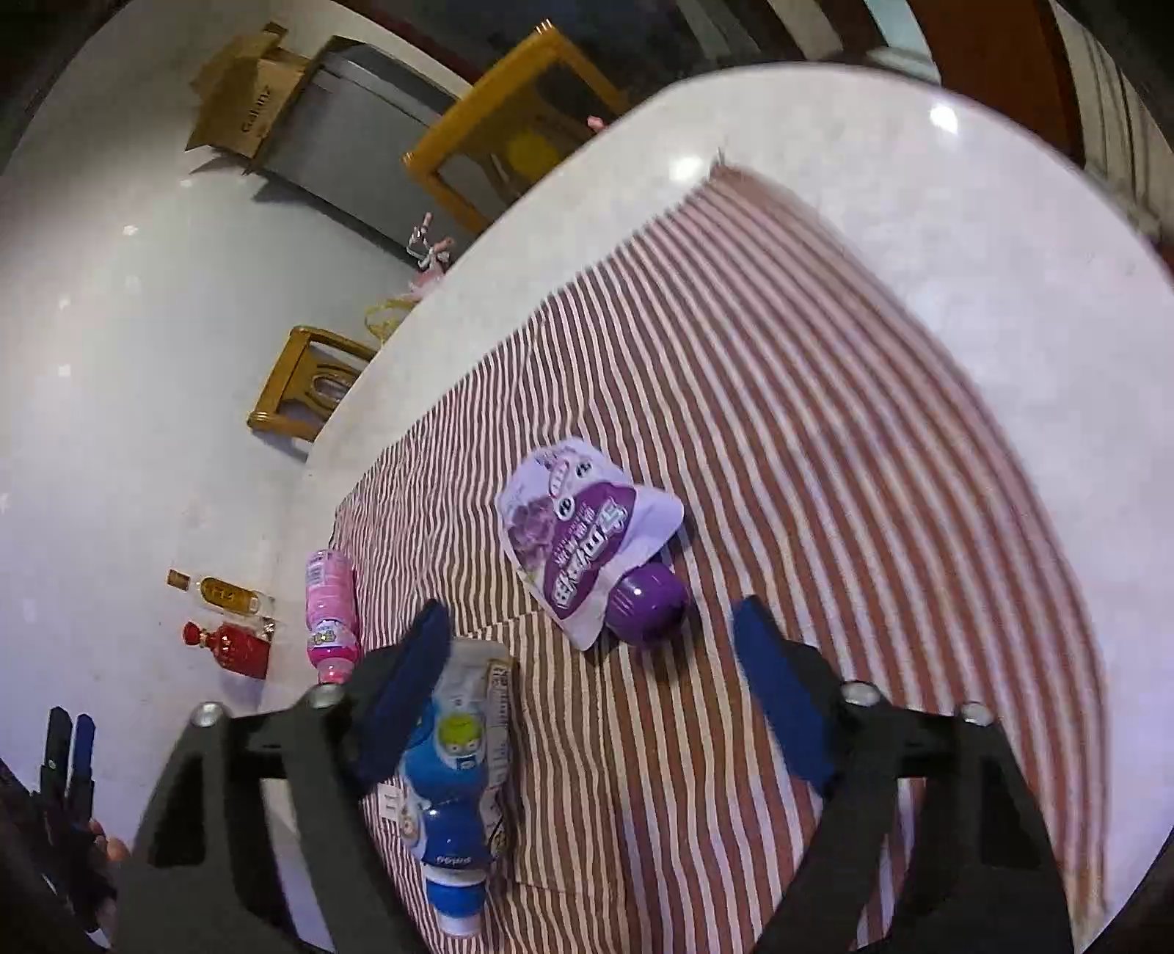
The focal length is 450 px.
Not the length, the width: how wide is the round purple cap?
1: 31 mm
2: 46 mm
1: 31 mm
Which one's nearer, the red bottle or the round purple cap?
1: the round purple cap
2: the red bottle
1: the round purple cap
